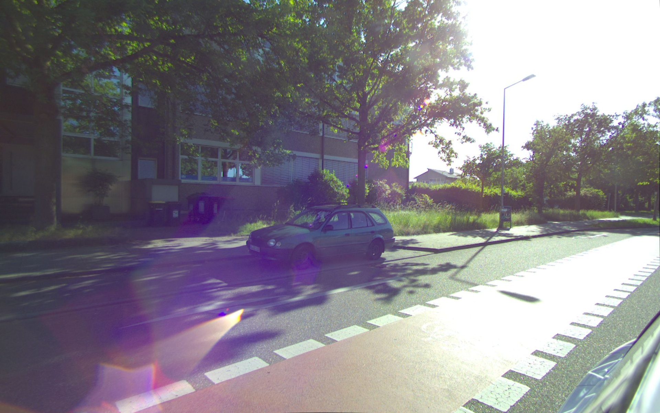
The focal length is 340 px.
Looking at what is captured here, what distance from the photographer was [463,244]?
1201 centimetres

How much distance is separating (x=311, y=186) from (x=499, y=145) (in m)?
15.0

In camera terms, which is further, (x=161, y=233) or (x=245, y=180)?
(x=245, y=180)

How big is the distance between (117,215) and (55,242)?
27.7ft

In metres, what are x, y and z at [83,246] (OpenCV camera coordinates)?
(-6.09, 1.07, 8.57)

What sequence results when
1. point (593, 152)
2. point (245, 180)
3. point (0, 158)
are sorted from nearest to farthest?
point (0, 158) < point (245, 180) < point (593, 152)

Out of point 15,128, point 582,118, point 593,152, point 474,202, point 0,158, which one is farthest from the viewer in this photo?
point 582,118

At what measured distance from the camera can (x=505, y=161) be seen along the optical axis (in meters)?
22.2

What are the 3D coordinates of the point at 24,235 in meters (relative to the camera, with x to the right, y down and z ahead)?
(-7.34, 0.77, 8.33)

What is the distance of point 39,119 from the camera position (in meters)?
8.85

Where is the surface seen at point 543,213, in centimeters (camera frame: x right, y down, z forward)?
(1705, 79, 2673)

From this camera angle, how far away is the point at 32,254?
764cm

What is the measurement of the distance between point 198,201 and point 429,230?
36.9 feet

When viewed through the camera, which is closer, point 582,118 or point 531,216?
point 531,216

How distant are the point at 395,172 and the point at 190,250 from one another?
2442 centimetres

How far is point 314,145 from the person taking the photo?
24840 mm

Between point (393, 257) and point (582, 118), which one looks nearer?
point (393, 257)

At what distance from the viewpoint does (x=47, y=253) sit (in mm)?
7791

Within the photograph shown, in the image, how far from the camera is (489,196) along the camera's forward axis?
29.0m

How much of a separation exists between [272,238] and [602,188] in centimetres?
6625

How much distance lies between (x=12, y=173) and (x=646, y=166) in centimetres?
4187

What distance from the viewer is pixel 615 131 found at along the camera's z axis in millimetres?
35072

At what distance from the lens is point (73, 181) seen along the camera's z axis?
15.7 meters
